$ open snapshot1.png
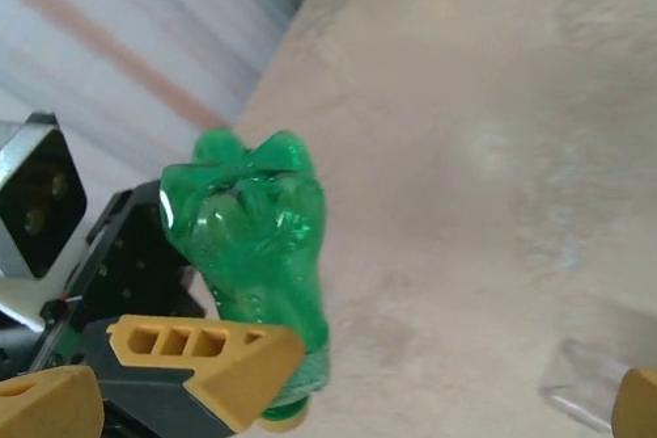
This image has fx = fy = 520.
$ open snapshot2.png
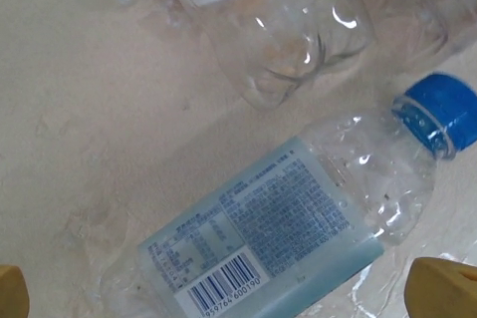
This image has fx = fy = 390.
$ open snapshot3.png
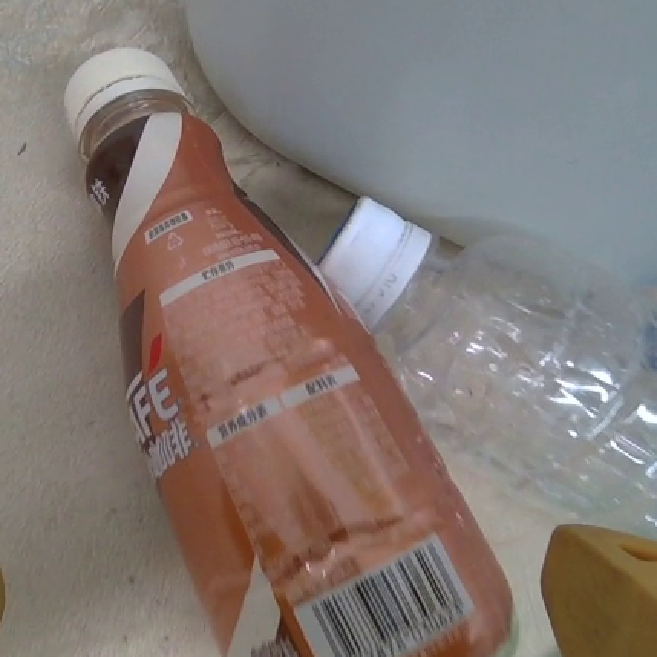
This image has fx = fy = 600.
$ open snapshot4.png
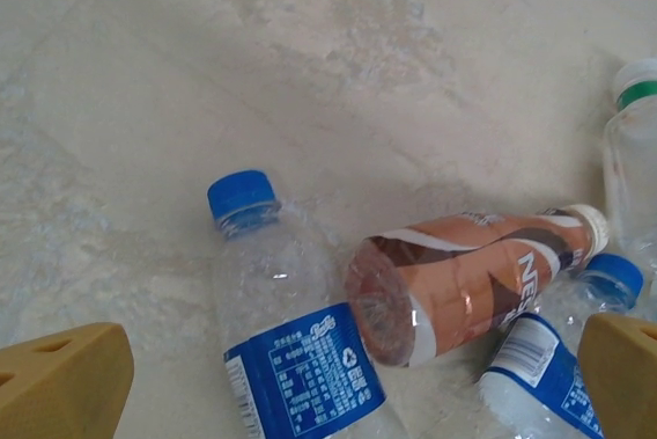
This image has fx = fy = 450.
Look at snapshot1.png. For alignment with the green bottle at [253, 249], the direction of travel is left.
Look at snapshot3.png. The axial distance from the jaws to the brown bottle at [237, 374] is 3 cm.
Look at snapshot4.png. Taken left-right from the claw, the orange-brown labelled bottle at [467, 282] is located 5 cm to the right.
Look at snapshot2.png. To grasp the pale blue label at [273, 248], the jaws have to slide right.
